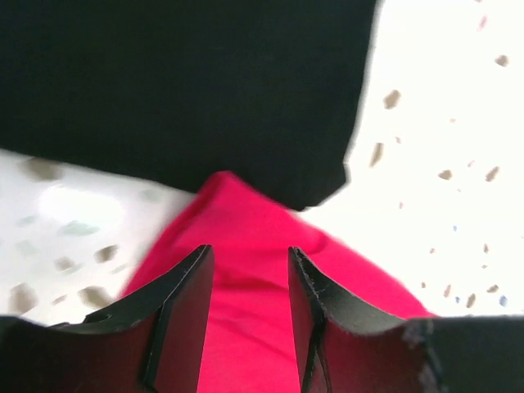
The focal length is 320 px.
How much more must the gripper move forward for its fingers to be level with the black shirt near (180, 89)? Looks like 91 millimetres.
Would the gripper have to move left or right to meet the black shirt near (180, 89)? Left!
